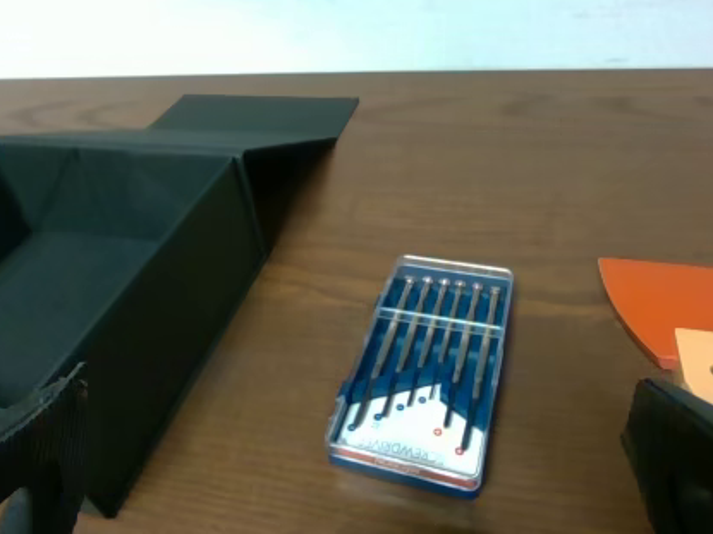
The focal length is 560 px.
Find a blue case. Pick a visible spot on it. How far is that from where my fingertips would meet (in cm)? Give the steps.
Where the fingertips would meet: pixel (356, 427), depth: about 9.5 cm
Blue case: pixel (428, 366), depth: about 29.0 cm
Forward = object depth - fingertip depth = 29.0 - 9.5 = 19.5 cm
Right of the fingertips: about 3.7 cm
Down from the fingertips: about 4.0 cm
Total distance = sqrt(forward^2 + right^2 + down^2) = sqrt(19.5^2 + 3.7^2 + 4.0^2) = 20.2 cm
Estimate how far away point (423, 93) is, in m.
0.556
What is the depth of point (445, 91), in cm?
55.5
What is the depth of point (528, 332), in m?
0.306
